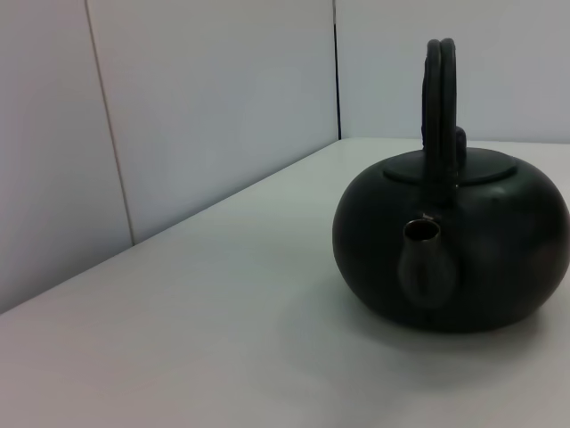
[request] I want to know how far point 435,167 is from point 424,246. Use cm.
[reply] 6.1
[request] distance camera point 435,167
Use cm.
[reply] 27.6
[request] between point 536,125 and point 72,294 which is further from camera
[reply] point 536,125
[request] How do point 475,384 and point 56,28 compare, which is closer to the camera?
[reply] point 475,384
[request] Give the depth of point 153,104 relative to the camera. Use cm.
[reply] 49.1
